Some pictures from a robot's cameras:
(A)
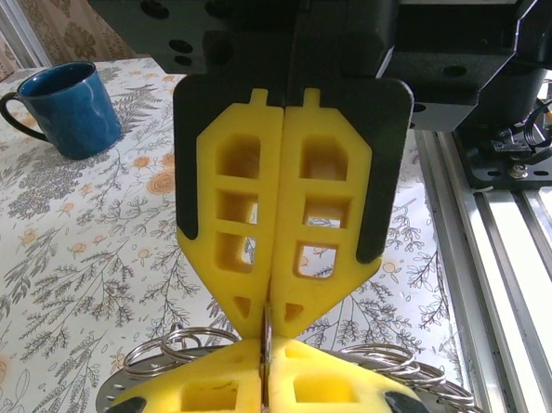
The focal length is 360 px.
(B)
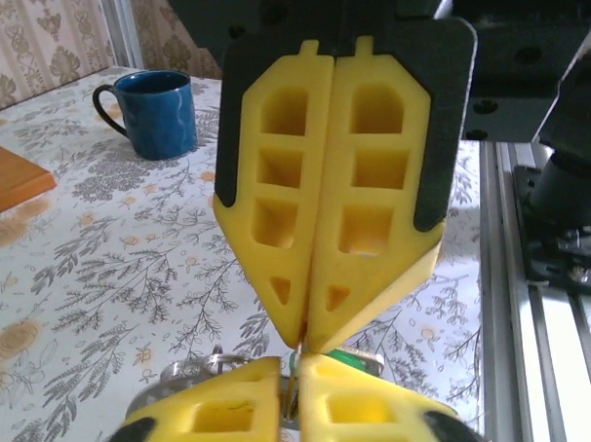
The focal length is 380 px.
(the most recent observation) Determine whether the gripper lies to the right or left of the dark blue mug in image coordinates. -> right
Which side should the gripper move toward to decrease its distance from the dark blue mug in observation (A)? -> left
